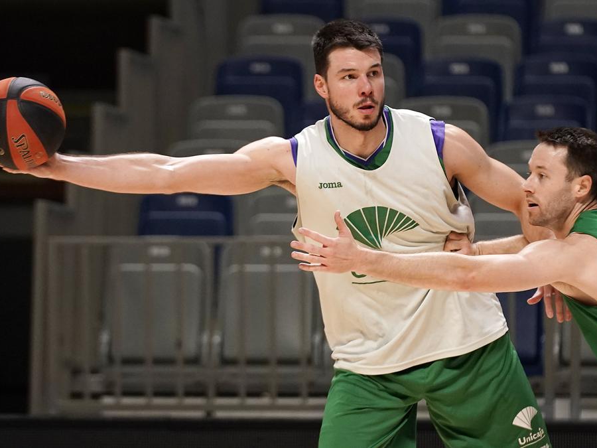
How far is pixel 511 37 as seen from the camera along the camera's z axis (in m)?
16.4

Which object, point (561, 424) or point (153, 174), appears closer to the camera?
point (153, 174)

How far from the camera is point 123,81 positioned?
49.2ft

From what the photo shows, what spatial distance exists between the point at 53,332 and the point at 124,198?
3.34m

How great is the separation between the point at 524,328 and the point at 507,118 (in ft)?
11.6

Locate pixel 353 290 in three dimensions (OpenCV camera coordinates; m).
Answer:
(0.17, 0.21, 6.89)

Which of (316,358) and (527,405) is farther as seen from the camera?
(316,358)

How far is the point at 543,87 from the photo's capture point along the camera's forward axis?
1509 cm

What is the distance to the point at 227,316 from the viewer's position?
1158 centimetres

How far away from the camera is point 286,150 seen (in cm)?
693

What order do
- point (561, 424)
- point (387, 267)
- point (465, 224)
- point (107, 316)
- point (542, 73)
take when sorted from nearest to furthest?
1. point (387, 267)
2. point (465, 224)
3. point (561, 424)
4. point (107, 316)
5. point (542, 73)

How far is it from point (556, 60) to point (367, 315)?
8695 mm

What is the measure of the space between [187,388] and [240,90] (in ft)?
14.0

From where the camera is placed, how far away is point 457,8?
57.9 feet

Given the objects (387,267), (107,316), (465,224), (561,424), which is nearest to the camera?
(387,267)

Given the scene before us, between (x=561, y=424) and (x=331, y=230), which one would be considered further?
(x=561, y=424)

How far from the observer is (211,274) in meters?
11.3

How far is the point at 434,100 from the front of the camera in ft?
45.5

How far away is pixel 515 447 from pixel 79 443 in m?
3.94

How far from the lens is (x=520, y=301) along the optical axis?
11.3m

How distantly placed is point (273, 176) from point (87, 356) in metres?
4.22

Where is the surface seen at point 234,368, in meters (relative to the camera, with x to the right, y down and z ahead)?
(-0.32, 0.73, 11.13)

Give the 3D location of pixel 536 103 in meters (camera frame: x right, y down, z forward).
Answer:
(1.53, -0.78, 14.20)
